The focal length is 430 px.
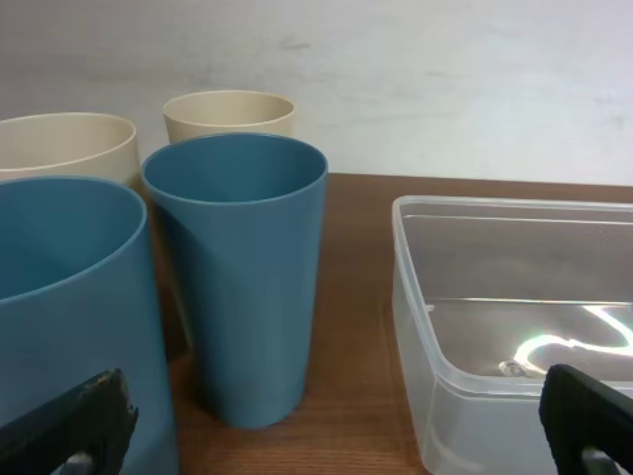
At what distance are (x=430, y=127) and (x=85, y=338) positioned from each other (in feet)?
1.736

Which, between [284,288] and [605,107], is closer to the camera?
[284,288]

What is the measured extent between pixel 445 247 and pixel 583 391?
0.280 m

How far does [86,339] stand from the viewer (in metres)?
0.145

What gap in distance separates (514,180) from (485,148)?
0.072 meters

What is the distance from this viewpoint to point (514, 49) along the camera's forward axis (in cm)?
52.4

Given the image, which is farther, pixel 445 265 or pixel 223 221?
pixel 445 265

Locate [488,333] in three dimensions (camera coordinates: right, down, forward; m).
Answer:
(0.144, 0.080, 0.348)

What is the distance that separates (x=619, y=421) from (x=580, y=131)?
62.8 cm

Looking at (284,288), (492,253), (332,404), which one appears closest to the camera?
(284,288)

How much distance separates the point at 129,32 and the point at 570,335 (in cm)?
58.1

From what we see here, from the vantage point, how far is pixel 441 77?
0.546m

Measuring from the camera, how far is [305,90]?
1.843 feet

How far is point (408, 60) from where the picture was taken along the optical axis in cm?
53.6

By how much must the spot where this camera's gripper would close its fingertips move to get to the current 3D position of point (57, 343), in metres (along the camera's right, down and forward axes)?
(-0.086, 0.000, 0.043)

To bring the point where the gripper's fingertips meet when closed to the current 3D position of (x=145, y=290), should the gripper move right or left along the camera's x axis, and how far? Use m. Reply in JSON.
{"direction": "left", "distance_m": 0.069}

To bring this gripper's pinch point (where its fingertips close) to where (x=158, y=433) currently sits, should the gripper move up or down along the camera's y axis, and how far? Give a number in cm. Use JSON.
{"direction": "down", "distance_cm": 5.7}

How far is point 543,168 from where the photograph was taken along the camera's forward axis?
23.92 inches

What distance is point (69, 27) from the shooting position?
53.1 cm

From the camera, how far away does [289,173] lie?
0.252 metres

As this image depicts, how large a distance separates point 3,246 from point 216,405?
14.7cm

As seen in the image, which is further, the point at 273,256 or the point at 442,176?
the point at 442,176

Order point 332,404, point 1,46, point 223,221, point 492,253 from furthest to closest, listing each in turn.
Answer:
point 1,46, point 492,253, point 332,404, point 223,221

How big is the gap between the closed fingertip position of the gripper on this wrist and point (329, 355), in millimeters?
238

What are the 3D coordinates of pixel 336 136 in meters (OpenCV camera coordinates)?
(0.029, -0.140, 0.594)

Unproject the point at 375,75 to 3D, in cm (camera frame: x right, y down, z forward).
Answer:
(7.6, -20.8, 54.8)

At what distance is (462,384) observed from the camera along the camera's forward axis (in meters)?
0.192
